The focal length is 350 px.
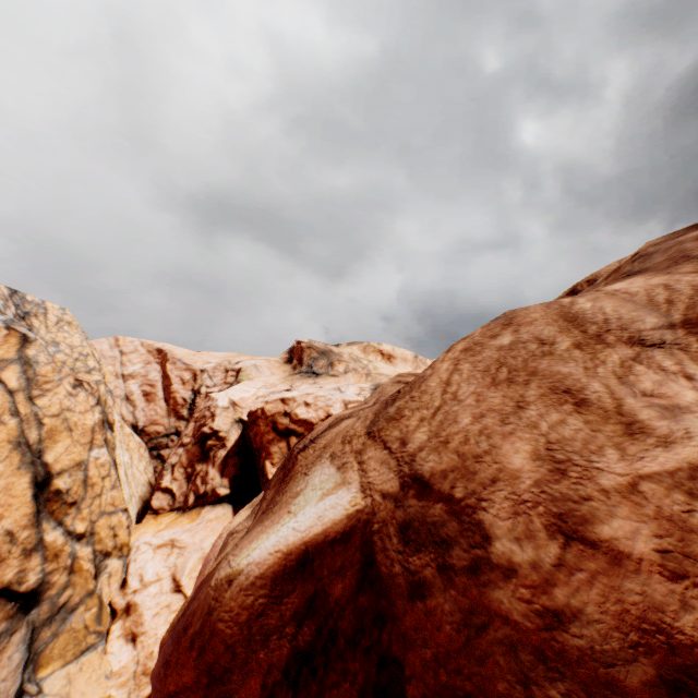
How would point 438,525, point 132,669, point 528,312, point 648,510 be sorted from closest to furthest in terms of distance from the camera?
point 648,510, point 438,525, point 528,312, point 132,669

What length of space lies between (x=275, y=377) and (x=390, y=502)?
115 ft

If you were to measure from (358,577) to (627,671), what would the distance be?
187 cm

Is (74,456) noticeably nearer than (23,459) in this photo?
No

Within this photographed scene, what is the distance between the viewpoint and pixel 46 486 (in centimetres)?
1764

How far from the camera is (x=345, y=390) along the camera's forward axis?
86.6 feet

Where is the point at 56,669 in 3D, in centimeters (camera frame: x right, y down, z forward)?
(-1424, 1556, 1697)

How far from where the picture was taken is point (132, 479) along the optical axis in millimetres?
29828

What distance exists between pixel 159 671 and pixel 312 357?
116ft

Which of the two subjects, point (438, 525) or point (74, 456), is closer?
point (438, 525)

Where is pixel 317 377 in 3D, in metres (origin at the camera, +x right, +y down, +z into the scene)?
(-3.18, 2.96, 35.69)

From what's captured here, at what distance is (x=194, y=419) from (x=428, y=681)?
102 feet

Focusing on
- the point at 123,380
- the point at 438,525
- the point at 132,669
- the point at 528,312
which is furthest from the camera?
the point at 123,380

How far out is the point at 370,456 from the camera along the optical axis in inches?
149

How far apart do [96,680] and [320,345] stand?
29.9 metres

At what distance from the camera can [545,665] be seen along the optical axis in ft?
6.97

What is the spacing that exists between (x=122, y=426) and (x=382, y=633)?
1418 inches

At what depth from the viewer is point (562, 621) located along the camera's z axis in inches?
84.6

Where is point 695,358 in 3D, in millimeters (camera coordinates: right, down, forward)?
(3339, 89, 3365)

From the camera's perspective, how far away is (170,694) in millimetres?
3518

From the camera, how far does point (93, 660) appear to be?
17828 millimetres

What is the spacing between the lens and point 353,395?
2605 cm
